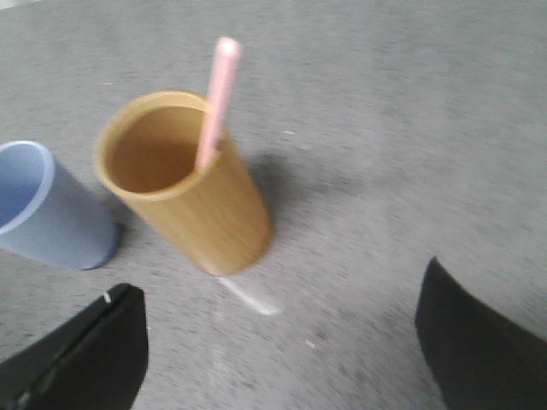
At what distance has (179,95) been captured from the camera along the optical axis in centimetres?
27.2

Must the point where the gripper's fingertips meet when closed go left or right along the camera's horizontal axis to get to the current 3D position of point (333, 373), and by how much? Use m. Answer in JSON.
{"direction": "right", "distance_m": 0.040}

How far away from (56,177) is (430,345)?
0.917 feet

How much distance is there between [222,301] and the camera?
33.6 centimetres

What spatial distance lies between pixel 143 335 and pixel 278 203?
0.259 meters

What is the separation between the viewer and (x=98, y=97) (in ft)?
1.630

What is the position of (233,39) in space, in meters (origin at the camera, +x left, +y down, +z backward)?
(0.043, -0.181, -0.493)

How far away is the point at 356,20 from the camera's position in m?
0.463

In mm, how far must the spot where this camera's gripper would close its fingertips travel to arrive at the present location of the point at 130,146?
202

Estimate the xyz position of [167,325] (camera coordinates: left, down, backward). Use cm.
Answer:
(8.2, 10.3, -33.7)

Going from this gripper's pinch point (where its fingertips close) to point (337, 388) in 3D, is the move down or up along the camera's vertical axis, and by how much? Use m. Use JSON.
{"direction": "down", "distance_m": 0.099}

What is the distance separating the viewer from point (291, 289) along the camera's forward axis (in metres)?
0.328

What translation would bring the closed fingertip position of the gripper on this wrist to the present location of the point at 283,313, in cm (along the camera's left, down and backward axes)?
(-0.7, 5.8, -20.4)

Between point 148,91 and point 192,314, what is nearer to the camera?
point 192,314

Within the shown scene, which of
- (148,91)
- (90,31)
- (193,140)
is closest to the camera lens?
(193,140)

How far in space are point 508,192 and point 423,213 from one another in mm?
65

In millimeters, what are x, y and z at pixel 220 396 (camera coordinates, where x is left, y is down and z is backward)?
(36, 143, -301)

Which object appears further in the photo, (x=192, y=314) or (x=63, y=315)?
(x=63, y=315)

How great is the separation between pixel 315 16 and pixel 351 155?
0.651ft

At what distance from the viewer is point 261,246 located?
33.7cm

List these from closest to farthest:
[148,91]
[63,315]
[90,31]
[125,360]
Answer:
[125,360] < [63,315] < [148,91] < [90,31]

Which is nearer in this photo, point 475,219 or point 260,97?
point 475,219

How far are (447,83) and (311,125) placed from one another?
13.0 centimetres

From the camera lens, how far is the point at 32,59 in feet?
1.853

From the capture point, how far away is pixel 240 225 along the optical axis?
0.295 meters

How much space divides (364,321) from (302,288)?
0.052 meters

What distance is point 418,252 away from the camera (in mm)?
320
